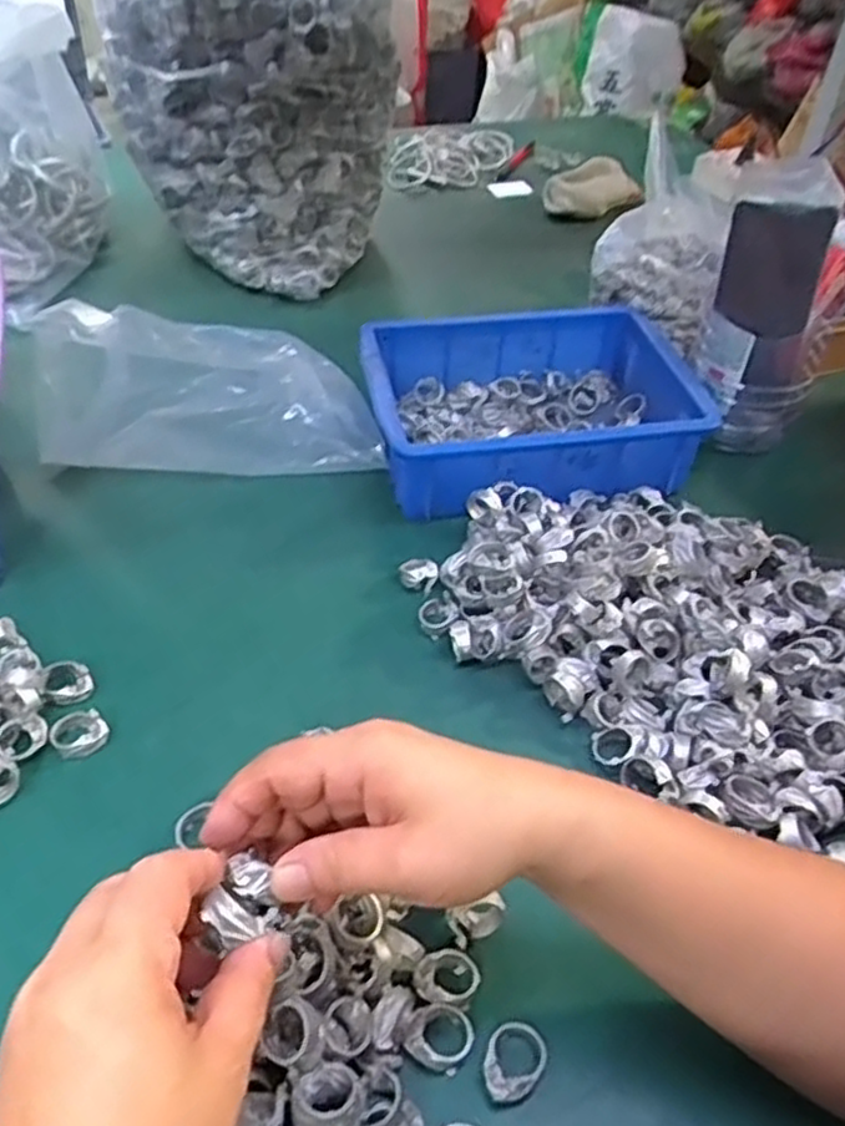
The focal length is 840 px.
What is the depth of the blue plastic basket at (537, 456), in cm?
66.4
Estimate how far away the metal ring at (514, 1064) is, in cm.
36.1
